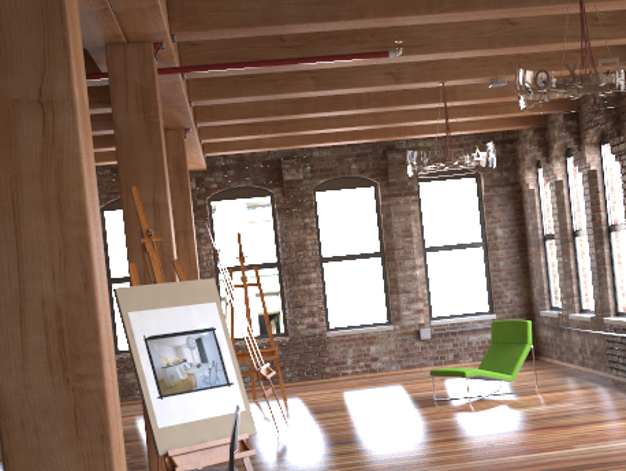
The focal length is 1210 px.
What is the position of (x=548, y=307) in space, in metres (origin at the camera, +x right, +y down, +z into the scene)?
(3.29, 1.00, 16.68)

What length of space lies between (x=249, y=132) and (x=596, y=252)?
13.8ft

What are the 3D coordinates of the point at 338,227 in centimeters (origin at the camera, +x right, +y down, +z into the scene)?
(36, -10, 1725)

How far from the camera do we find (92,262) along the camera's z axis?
332 centimetres

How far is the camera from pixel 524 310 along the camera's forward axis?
17.2 meters

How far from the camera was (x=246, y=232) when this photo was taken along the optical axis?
17.2 meters

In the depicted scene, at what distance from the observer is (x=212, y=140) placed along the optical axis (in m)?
13.7

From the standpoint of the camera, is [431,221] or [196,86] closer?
[196,86]

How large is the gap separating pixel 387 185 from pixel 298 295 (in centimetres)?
198

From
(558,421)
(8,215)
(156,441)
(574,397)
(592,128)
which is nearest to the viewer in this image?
(8,215)

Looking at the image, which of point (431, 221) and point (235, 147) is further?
point (431, 221)

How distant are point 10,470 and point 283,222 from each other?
13.8 m

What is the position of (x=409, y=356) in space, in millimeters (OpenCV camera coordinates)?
(1366, 1715, 17063)

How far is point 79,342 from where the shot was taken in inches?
130

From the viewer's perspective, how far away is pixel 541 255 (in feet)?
54.8

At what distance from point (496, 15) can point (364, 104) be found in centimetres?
424

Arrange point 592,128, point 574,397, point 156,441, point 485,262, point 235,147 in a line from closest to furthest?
point 156,441 < point 574,397 < point 592,128 < point 235,147 < point 485,262

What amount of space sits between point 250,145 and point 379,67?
454 centimetres

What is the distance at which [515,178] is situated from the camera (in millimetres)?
17207

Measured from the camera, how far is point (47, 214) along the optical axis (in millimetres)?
3320

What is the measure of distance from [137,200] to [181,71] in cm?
175

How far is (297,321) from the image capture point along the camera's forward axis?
16972 millimetres

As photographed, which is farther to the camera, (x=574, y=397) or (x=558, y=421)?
(x=574, y=397)
